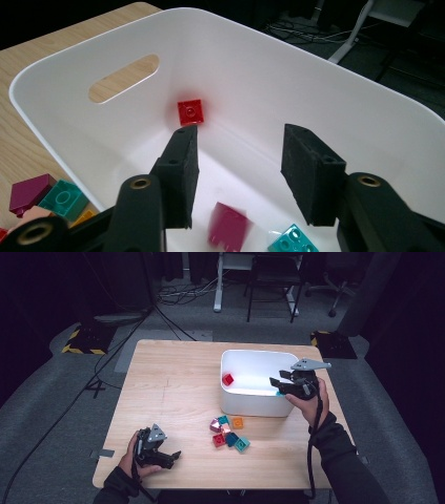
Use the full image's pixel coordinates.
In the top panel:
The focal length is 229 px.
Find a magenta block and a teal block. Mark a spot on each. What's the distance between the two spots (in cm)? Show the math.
Magenta block: at (228, 224), depth ~ 22.0 cm
Teal block: at (288, 239), depth ~ 21.1 cm
Difference across the image ~ 5.7 cm
Depth difference = 22.0 - 21.1 = 0.9 cm
Total distance = sqrt(difference across the image**2 + depth difference**2) = sqrt(5.7**2 + 0.9**2) = 5.8 cm
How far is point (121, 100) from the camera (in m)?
0.24
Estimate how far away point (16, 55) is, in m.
0.41
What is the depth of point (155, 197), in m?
0.06
